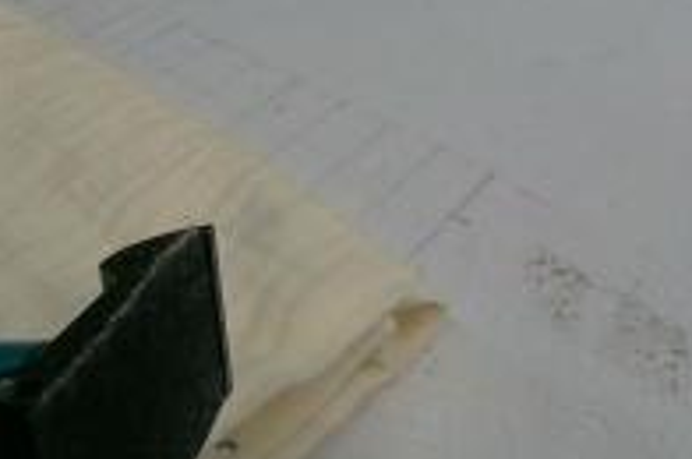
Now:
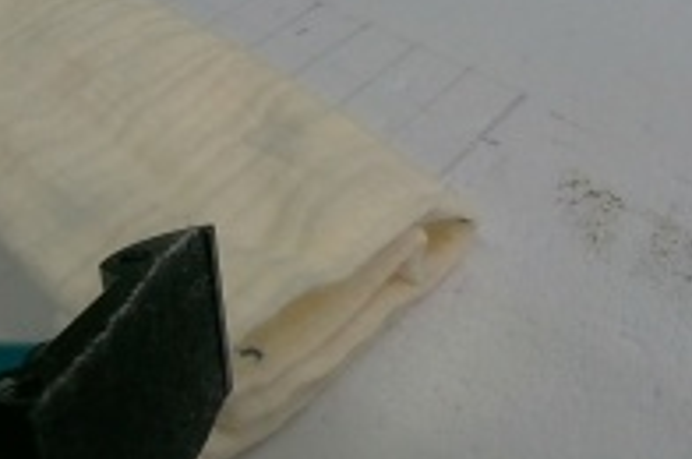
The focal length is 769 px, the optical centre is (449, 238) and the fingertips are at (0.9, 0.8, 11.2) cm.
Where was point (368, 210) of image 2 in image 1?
[341, 302]
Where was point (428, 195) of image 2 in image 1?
[399, 284]
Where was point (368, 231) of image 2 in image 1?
[341, 324]
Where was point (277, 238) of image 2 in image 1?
[254, 334]
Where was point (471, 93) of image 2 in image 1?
[442, 171]
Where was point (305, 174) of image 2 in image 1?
[281, 267]
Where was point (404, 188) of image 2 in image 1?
[375, 277]
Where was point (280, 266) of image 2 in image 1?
[257, 365]
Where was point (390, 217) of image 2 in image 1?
[362, 308]
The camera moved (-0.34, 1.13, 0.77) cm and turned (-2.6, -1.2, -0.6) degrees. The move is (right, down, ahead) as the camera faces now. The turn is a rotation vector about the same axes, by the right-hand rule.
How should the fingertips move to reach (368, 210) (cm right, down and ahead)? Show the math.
Match in image 1: (341, 302)
Lens distortion: small
Corrected for the turn = (341, 302) rotated by (2.6, 1.2, 0.6) degrees = (357, 266)
Shift in y = 266 - 210 = 56 px
Pixels from centre = 266 - 238 = 28 px
Depth = (focal length * move down - pixels from centre * move ahead) / shift = (769 * 1.13 - 28 * 0.77) / 56 = (868.97 - 21.56) / 56 = 847.41 / 56 = 15.1 cm
Right of the camera = (x - centre x) * depth / focal length = (368 - 449) * 15.1 / 769 = -1.6 cm
Down from the camera = (y - centre y) * depth / focal length = (210 - 238) * 15.1 / 769 = -0.5 cm
Offset = (right, down, depth) - fingertips = (-1.6, -0.5, 15.1) - (0.9, 0.8, 11.2) = (-2.5, -1.3, 3.9) cm
Between the fingers? no
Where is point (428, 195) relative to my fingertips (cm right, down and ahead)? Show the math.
Match in image 1: (399, 284)
Lens distortion: small
Corrected for the turn = (399, 284) rotated by (2.6, 1.2, 0.6) degrees = (415, 249)
Shift in y = 249 - 195 = 54 px
Pixels from centre = 249 - 238 = 11 px
Depth = (focal length * move down - pixels from centre * move ahead) / shift = (769 * 1.13 - 11 * 0.77) / 54 = (868.97 - 8.47) / 54 = 860.5 / 54 = 15.9 cm
Right of the camera = (x - centre x) * depth / focal length = (428 - 449) * 15.9 / 769 = -0.4 cm
Down from the camera = (y - centre y) * depth / focal length = (195 - 238) * 15.9 / 769 = -0.9 cm
Offset = (right, down, depth) - fingertips = (-0.4, -0.9, 15.9) - (0.9, 0.8, 11.2) = (-1.3, -1.7, 4.7) cm
Between the fingers? no
